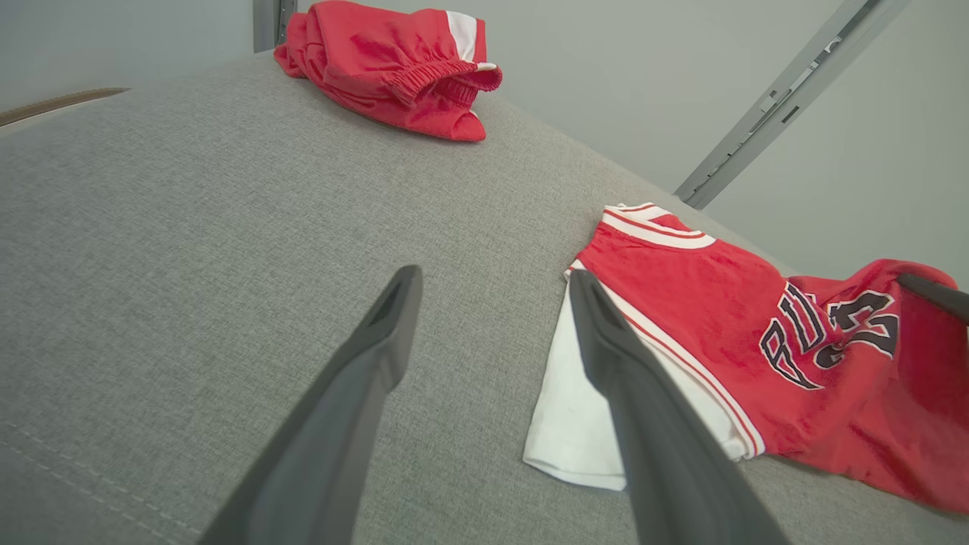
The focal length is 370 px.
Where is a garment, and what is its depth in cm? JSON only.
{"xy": [402, 66], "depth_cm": 26.3}
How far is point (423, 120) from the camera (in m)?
0.301
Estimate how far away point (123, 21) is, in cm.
48.6
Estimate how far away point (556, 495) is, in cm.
17.7
